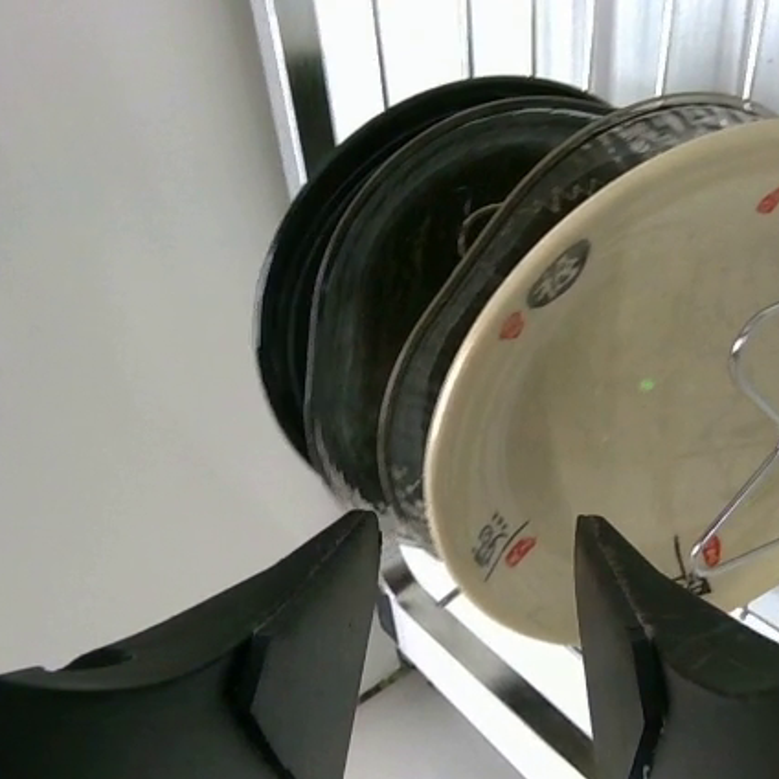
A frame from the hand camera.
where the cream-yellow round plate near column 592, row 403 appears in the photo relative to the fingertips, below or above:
above
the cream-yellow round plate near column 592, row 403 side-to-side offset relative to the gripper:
right: 2.8 cm
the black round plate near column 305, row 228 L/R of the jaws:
left
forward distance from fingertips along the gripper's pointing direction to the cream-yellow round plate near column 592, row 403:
3.7 cm
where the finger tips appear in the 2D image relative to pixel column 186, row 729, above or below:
above
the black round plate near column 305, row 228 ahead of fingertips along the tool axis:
8.1 cm
